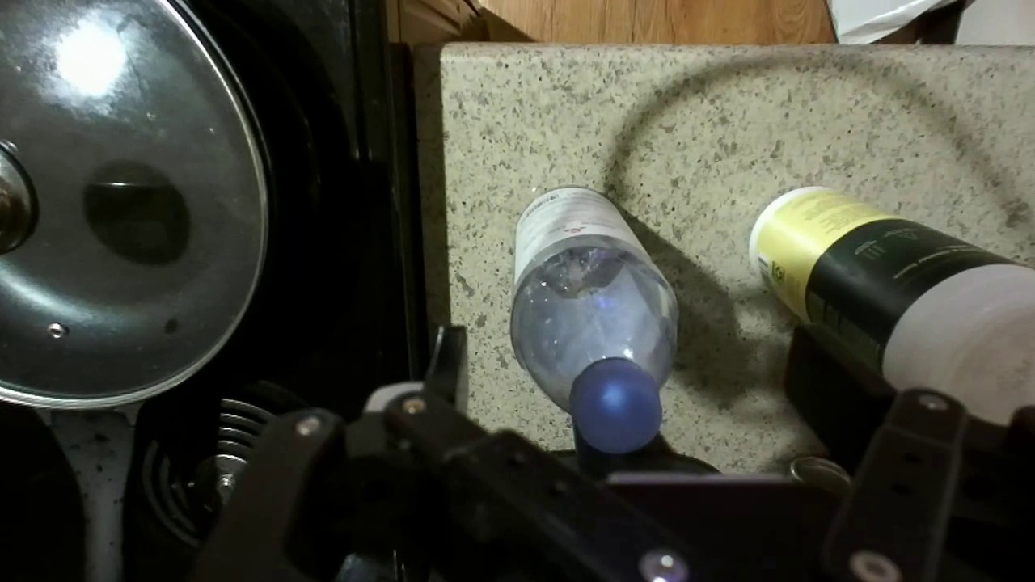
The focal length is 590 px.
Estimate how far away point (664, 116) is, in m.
0.413
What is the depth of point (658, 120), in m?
0.414
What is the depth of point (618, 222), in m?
0.334
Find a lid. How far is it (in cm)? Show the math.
Location: (616, 402)
Endpoints: (571, 406), (661, 406)
Span in pixels = 661 − 571 = 90 px
Real span ≈ 3.3 cm
Distance from the camera = focal length × real span / span in pixels = 590 × 3.3 / 90 = 21.6 cm
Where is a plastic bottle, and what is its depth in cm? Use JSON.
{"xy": [922, 300], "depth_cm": 26.2}
